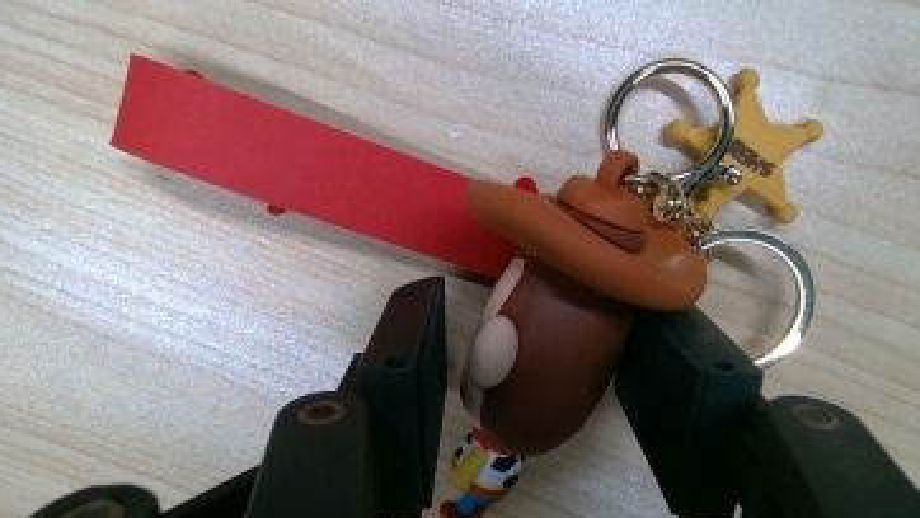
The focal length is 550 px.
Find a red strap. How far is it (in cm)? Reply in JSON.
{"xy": [194, 128], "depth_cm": 9.0}
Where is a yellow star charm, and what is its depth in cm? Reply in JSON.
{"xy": [766, 143], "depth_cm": 10.7}
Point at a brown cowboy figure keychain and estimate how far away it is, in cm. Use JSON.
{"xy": [613, 242], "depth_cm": 7.6}
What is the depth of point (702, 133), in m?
0.107
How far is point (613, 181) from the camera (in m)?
0.079
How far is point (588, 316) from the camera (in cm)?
7.8
